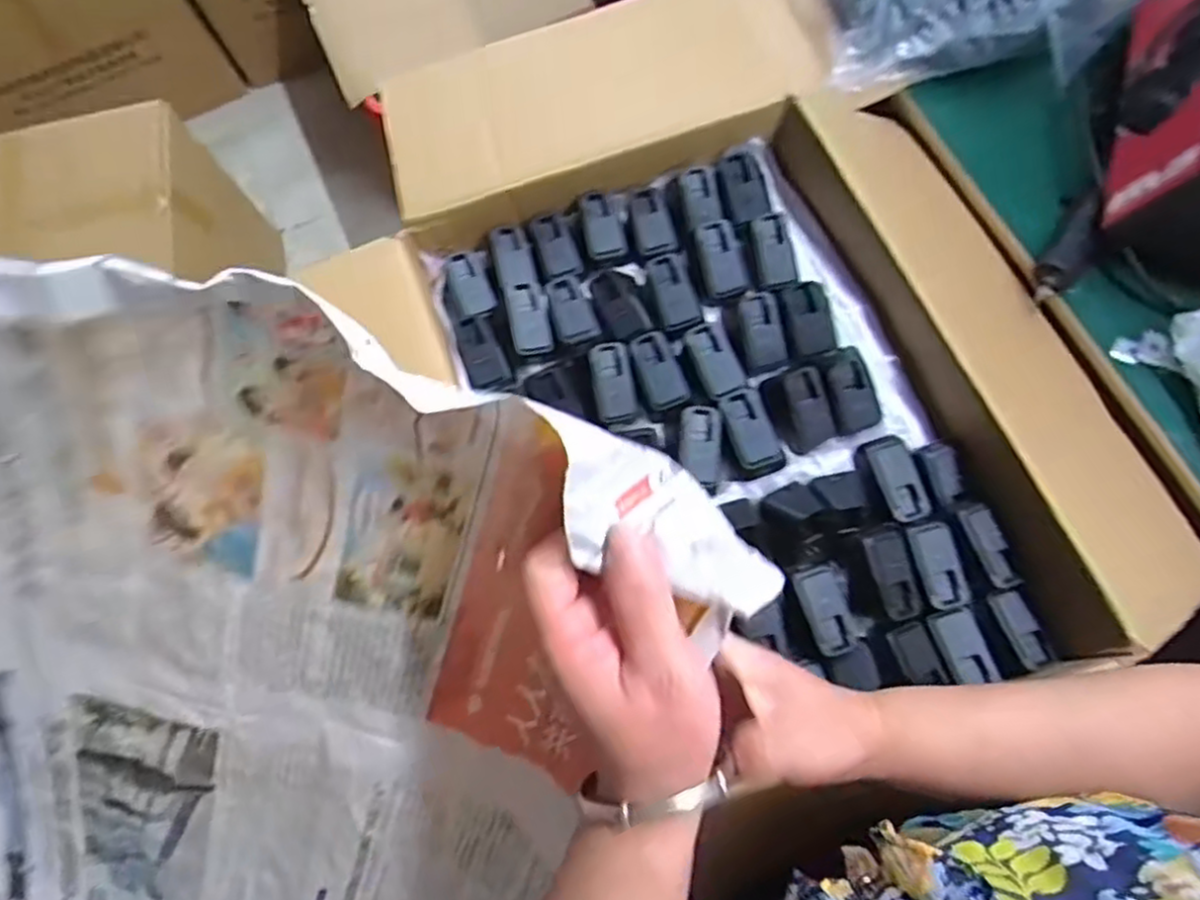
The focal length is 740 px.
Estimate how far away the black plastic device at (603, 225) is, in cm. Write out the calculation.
Edges: (599, 195), (606, 264)
Physical size ≈ 6.3 cm
Size in pixels = √((606 − 599)² + (264 − 195)²) = 69 px
Distance = focal length × physical size ÷ size in pixels = 740 × 6.3 ÷ 69 = 67.6 cm
